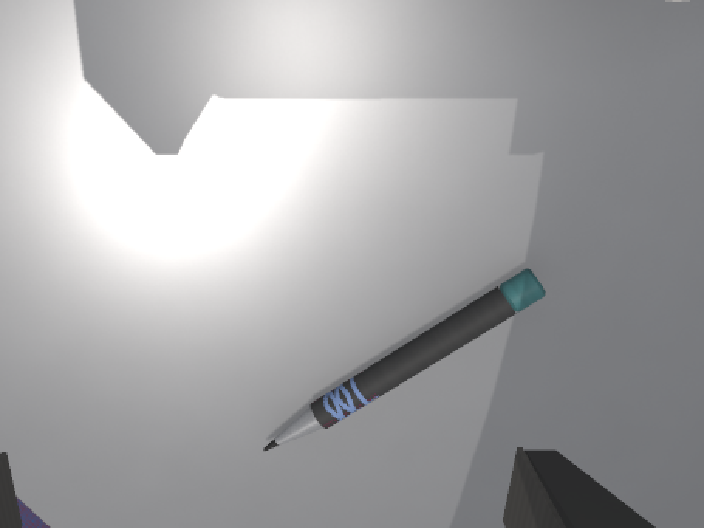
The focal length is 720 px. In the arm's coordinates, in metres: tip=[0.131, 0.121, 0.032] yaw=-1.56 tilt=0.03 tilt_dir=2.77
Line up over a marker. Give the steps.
Marker: at (416, 355)
Going straight down, the gripper lands at: (264, 229)
Error right in the image ≈ 0.053 m
Error up in the image ≈ -0.043 m
Image right, in the arm's axes = (cos(yaw), sin(yaw)) = (cos(-1.56), sin(-1.56)) = (0.011, -1.000)
Image up, in the arm's axes = (-sin(yaw), cos(yaw)) = (1.000, 0.011)
Move = error right × image right + error up × image up = 0.053 × (0.011, -1.000) + (-0.043) × (1.000, 0.011) = (-0.042, -0.053) m
Goal = tip + move = (0.131, 0.121) + (-0.042, -0.053) = (0.089, 0.068) m
Distance to move = √((-0.042)² + (-0.053)²) = 0.068 m
Lined up to begin with (within 0.02 m)? 0.068 ≥ 0.02, so no
